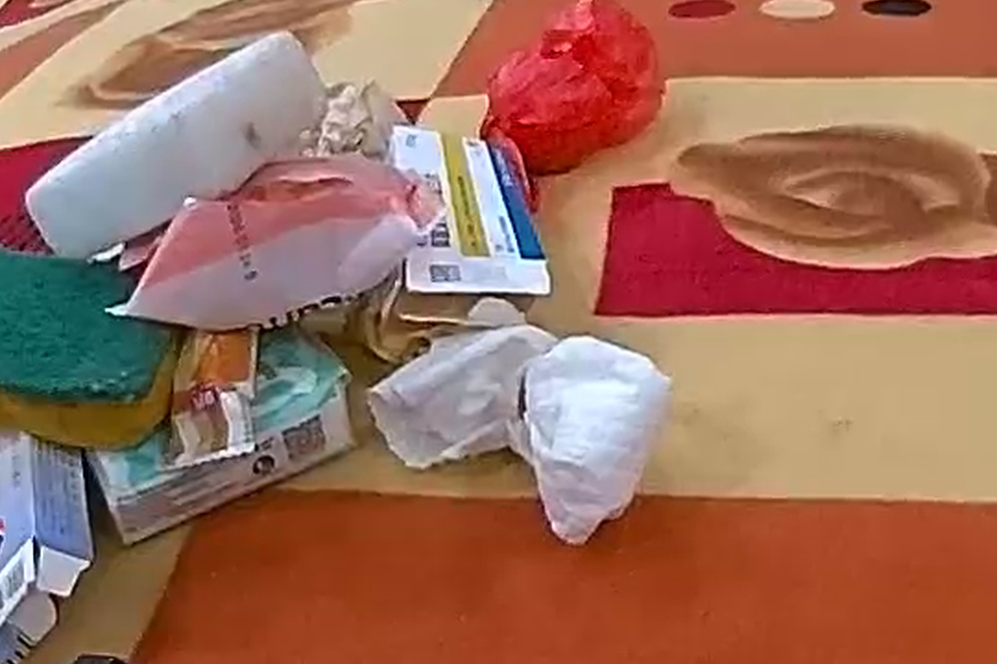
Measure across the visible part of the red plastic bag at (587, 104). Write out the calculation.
Physical size ≈ 5.3 cm
Endpoints: (533, 44), (622, 143)
Apparent size = sqrt((622 - 533)^2 + (143 - 44)^2) = 133 px
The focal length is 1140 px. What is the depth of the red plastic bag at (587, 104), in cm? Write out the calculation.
Distance from the camera = focal length * physical size / apparent size = 1140 * 5.3 / 133 = 45.4 cm
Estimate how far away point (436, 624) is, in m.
0.27
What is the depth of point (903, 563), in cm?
27.3
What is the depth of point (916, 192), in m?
0.42
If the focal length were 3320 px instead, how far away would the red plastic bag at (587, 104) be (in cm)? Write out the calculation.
Distance from the camera = focal length * physical size / apparent size = 3320 * 5.3 / 133 = 132.3 cm
